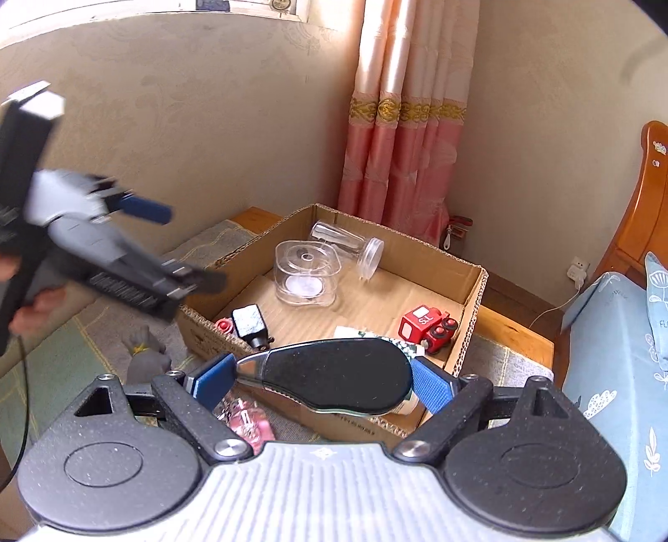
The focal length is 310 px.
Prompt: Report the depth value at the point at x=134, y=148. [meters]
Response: Roughly 0.326 m.

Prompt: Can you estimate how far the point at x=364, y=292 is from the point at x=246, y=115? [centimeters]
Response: approx 35.3 cm

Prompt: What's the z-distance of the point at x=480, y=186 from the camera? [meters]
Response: Looks like 1.136 m.

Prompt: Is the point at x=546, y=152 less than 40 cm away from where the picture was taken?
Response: no

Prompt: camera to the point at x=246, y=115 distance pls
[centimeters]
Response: Depth: 45.8 cm.

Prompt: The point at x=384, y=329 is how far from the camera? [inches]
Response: Depth: 13.6 in.

